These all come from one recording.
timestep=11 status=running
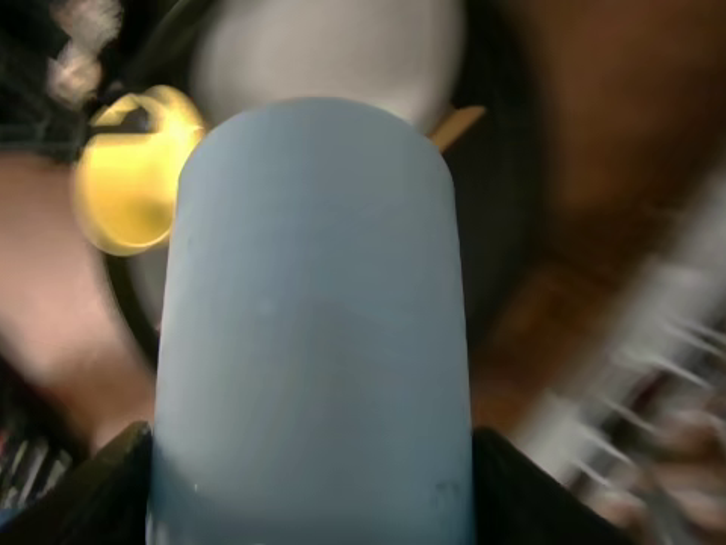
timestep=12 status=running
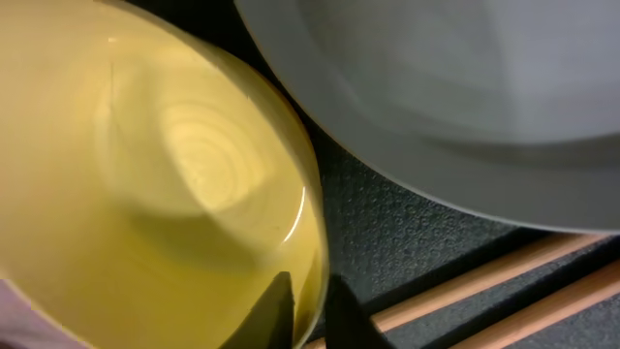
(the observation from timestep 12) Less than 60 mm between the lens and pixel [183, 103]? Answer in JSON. {"value": false}
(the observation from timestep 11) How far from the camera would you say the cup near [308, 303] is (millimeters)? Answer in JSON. {"value_mm": 79}
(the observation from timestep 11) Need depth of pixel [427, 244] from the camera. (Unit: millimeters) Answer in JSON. {"value_mm": 95}
